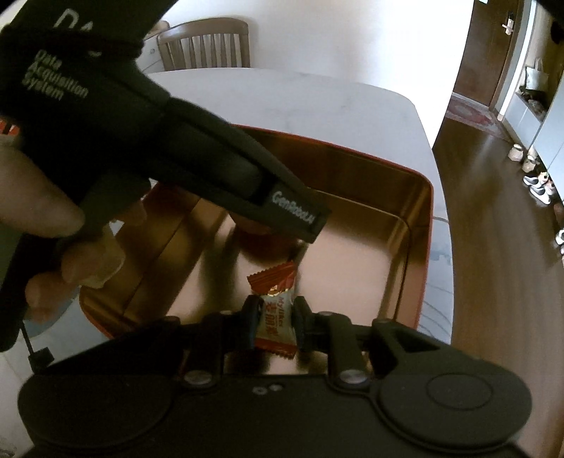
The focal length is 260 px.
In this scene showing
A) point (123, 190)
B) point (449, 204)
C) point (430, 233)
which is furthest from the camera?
point (449, 204)

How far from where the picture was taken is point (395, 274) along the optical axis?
18.9 centimetres

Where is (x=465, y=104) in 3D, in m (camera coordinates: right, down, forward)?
(1.811, -1.308, 1.777)

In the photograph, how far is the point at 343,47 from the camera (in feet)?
2.637

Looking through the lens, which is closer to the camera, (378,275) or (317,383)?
(317,383)

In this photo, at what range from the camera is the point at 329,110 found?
0.327 metres

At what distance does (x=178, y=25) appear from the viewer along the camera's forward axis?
778 millimetres

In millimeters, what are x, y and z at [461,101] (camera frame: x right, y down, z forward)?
(1813, -1367, 1814)

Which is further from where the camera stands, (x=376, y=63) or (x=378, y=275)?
(x=376, y=63)

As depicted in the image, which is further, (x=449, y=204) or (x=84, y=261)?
(x=449, y=204)

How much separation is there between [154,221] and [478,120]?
104.25 inches

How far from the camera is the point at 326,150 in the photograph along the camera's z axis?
7.25 inches

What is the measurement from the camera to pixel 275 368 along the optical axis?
157 millimetres

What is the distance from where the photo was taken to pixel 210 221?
22.0 centimetres

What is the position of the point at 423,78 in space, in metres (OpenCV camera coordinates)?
(0.596, -0.663, 0.791)

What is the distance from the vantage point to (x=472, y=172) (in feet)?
4.338

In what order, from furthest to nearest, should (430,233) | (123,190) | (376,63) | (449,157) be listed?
1. (449,157)
2. (376,63)
3. (430,233)
4. (123,190)

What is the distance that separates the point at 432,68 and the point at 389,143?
0.872 m

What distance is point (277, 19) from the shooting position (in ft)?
2.500

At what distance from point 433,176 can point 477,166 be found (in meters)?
1.683

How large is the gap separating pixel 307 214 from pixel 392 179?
0.105 m

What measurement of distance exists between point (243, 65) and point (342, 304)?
1.054m

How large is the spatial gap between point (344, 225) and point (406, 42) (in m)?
0.986
